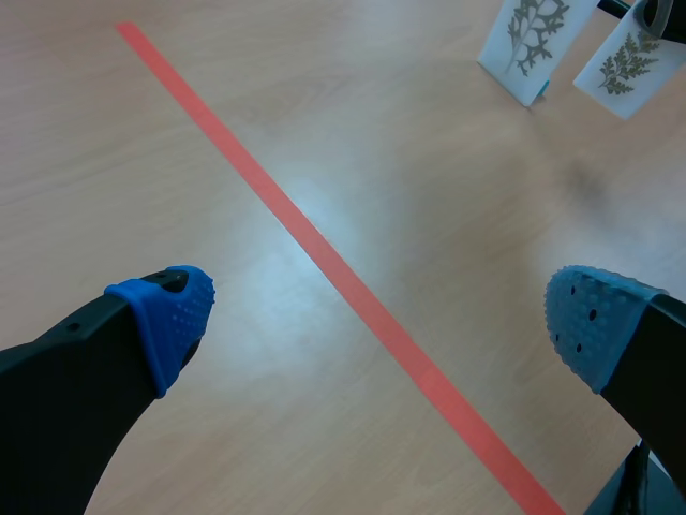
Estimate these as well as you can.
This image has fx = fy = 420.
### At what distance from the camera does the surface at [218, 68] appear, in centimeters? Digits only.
40.3

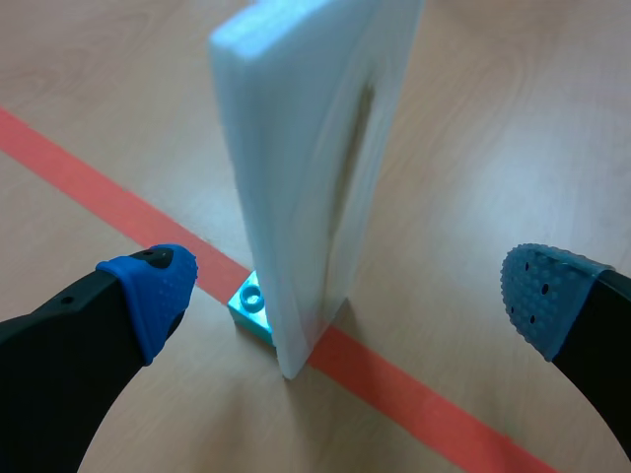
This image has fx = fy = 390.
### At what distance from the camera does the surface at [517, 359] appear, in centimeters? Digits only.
17.1

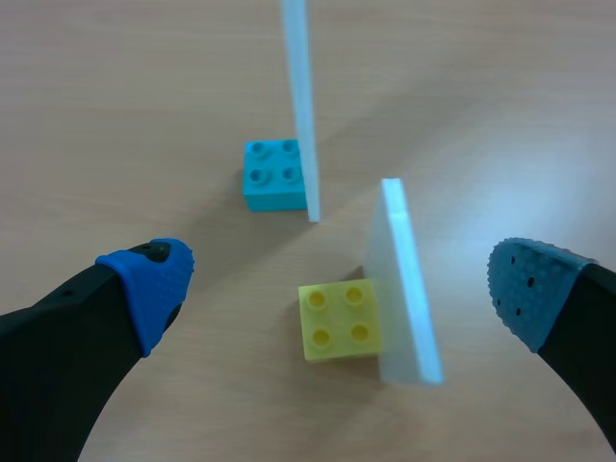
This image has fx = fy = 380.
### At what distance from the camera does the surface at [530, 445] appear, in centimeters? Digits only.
15.7

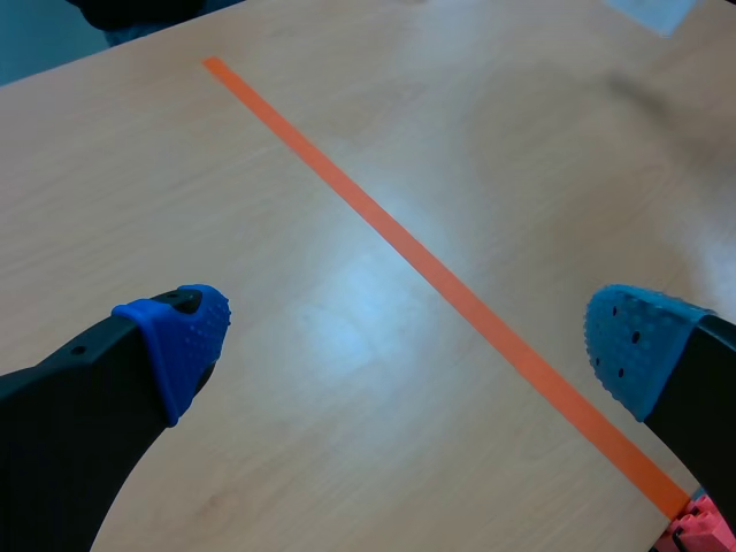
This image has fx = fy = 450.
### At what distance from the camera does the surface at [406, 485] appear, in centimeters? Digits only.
26.9

